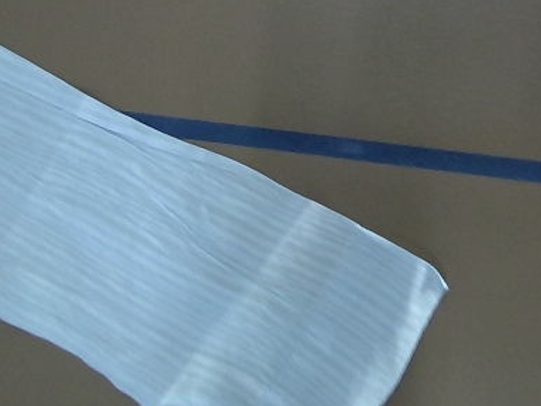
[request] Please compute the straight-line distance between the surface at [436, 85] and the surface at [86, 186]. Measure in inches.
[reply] I'd say 7.1 inches.
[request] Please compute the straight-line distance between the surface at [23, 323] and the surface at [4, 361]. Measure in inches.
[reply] I'd say 0.9 inches.
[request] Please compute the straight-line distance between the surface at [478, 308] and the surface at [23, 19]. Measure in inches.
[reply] I'd say 10.6 inches.
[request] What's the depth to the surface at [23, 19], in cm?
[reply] Depth: 34.5 centimeters.
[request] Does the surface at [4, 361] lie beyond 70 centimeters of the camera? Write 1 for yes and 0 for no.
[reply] 0
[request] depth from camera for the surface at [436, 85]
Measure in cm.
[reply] Its depth is about 30.0 centimeters.
